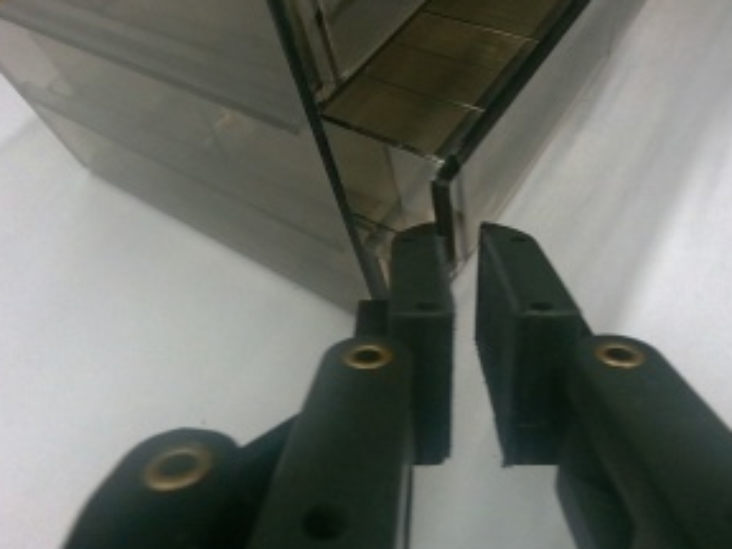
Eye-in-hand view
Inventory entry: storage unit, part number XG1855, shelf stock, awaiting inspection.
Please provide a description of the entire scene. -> A black two-fingered gripper extends from the bottom of the view toward the edge of a transparent, box-like object with flat panels. The object rests on a plain, pale surface. The image is slightly blurry.
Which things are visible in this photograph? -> A black gripper, a transparent box-like object and a pale surface are visible.
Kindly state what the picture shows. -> The picture shows a dark gripper positioned at the edge of a see-through, panelled container on a whitish surface.
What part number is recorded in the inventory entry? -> Part number XG1855.
Is it the case that the point near (451, 194) is closer to the camera than the spot at pixel (481, 433)? Answer yes or no. -> Yes.
